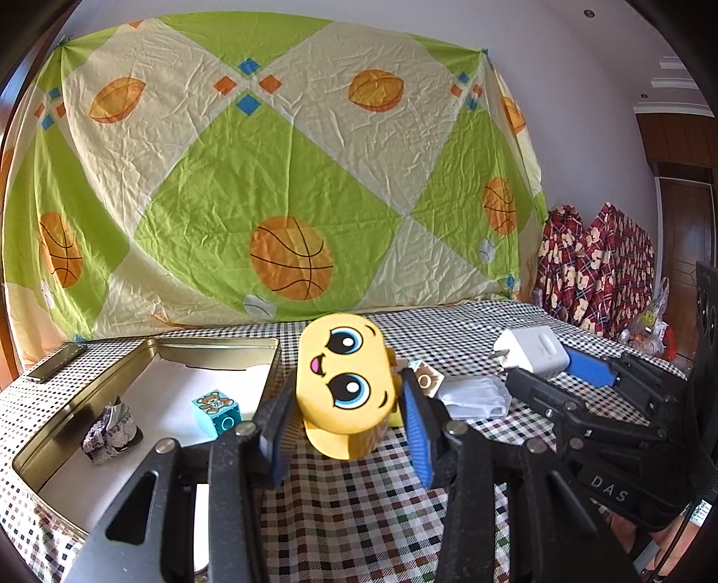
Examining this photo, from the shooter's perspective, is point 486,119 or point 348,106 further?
point 486,119

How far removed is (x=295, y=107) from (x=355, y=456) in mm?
549

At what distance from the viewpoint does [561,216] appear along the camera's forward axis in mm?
717

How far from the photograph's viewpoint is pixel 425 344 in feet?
1.399

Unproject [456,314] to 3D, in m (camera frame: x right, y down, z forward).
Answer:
(0.227, 0.018, 0.564)

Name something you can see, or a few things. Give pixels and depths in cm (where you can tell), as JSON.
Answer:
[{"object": "teal bear cube", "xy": [216, 411], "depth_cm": 19.7}, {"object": "gold metal tin", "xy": [216, 345], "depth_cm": 31.9}, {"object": "small letter cube", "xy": [426, 379], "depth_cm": 25.5}, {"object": "crumpled foil scrap", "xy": [110, 433]}]

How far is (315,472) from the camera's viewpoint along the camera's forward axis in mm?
180

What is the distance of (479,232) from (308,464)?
63.3 centimetres

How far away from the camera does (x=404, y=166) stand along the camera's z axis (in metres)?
0.515

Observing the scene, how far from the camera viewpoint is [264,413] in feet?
0.284

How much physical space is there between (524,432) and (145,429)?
36.4 centimetres

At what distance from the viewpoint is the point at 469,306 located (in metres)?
0.608

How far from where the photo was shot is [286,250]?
1.565 feet

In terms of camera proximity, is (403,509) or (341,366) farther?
(403,509)

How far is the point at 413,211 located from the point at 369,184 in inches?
4.42

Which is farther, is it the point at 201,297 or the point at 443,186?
the point at 443,186

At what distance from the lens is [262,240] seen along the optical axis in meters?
0.458

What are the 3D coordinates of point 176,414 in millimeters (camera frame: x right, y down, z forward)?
(-178, 110, 223)
